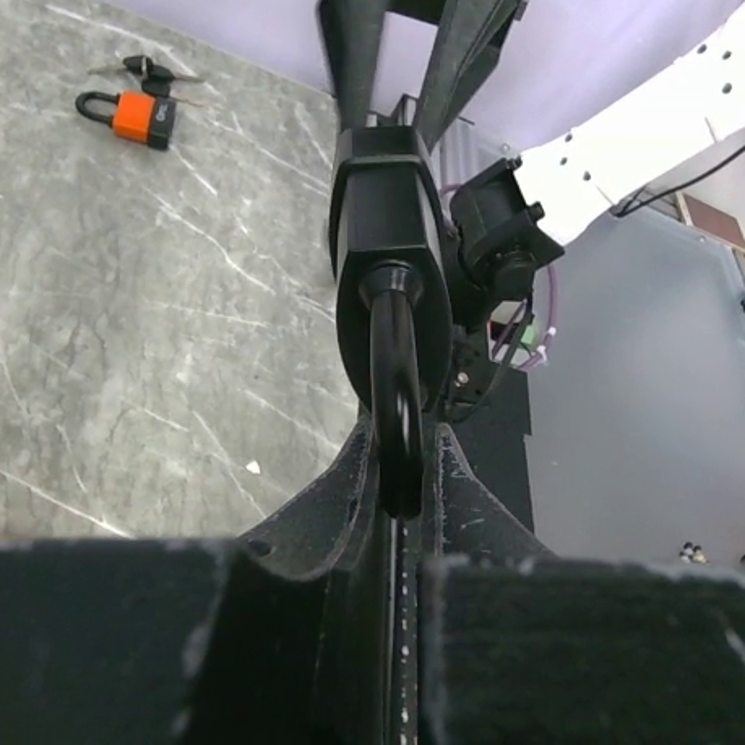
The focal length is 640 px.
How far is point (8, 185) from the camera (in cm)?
44.6
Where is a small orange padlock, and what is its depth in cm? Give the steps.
Pixel: (143, 119)
Endpoints: (76, 106), (173, 125)
Size in the image = sqrt((173 - 76)^2 + (125 - 106)^2) = 99 px
Physical size ≈ 7.5 cm
Depth = focal length * physical size / size in the image = 640 * 7.5 / 99 = 48.5 cm
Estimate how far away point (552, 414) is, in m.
0.587
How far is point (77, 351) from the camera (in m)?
0.412
